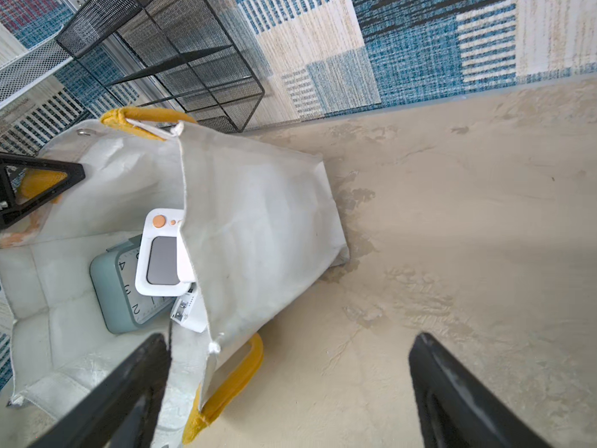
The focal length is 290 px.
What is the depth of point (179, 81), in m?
0.78
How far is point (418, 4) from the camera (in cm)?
43.8
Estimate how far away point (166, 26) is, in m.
0.66
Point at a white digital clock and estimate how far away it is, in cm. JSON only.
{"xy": [161, 259], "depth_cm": 35.2}
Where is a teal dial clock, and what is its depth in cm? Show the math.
Pixel: (116, 290)
Edge pixels: (106, 250), (145, 323)
Size in pixels = √((145 − 106)² + (323 − 250)²) = 83 px
Actual size ≈ 9.9 cm
Depth = focal length × actual size ÷ size in pixels = 290 × 9.9 ÷ 83 = 34.6 cm
